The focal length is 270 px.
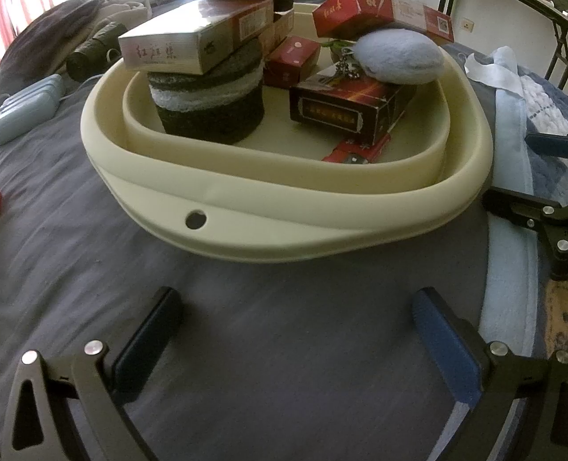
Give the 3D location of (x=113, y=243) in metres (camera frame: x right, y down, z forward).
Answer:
(-0.083, 0.008, 0.112)

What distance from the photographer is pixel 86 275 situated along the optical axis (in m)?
0.10

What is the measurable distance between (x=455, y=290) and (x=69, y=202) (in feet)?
0.70

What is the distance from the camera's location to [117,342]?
6.6 centimetres

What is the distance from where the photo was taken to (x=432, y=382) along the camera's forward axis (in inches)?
3.21

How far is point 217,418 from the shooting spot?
0.257 ft

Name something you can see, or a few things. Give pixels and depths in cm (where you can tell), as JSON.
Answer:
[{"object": "pale blue pouch", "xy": [397, 56], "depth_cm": 10.3}, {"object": "dark woven pot", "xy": [210, 107]}, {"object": "long silver-red carton", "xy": [197, 36]}, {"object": "cream basin", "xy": [255, 227], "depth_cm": 7.3}, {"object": "black carton", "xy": [348, 107], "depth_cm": 11.0}, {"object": "red carton", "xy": [383, 10], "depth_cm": 9.8}]

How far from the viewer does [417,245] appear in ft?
0.37

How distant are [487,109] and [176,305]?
0.26 metres

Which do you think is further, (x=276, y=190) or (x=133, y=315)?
(x=133, y=315)

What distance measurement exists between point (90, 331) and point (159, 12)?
49.9 cm

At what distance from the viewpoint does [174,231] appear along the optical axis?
73 mm

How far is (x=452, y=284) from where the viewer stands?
0.10m

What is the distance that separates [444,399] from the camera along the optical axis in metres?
0.08

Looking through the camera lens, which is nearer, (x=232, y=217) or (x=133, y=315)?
(x=232, y=217)

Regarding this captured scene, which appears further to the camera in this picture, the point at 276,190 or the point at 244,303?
the point at 244,303

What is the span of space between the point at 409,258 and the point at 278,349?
6.7 cm

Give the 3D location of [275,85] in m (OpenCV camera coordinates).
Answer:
(-0.006, -0.091, 0.153)
